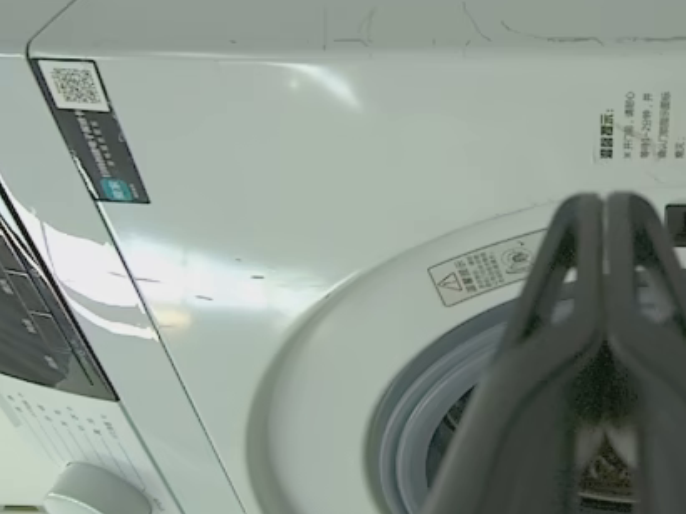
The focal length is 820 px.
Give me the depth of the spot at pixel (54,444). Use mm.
547 mm
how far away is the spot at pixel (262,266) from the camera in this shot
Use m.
0.384 m
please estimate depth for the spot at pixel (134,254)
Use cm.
40.0 cm
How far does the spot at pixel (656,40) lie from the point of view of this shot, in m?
0.268 m
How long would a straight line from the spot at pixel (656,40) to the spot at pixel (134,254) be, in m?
0.244 m
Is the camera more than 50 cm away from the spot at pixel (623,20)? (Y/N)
N
